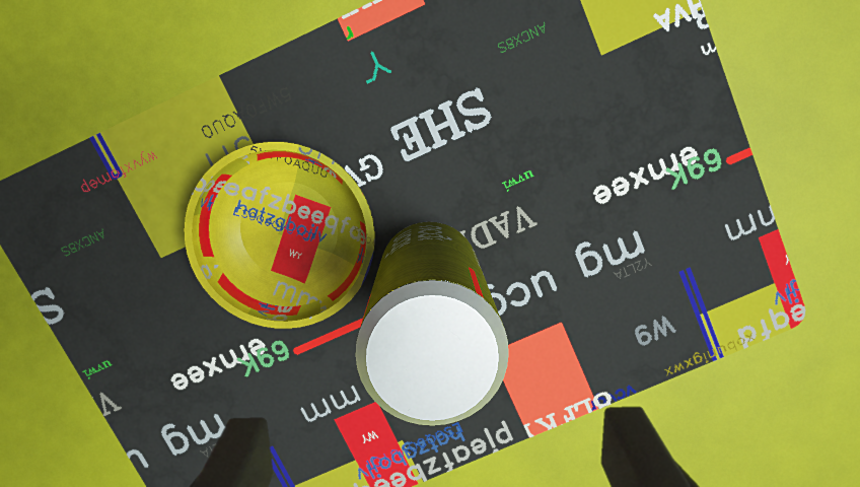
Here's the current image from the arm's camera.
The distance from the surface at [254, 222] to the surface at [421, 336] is 16.1 cm.
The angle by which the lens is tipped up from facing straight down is 11 deg.
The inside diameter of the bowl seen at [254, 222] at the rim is 8.9 cm.
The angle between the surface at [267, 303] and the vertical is 40 deg.
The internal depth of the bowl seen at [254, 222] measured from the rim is 2.2 cm.
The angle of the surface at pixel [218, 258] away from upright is 45 deg.
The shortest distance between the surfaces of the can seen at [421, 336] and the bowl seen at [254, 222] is 0.4 cm.
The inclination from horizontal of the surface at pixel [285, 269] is 0 deg.
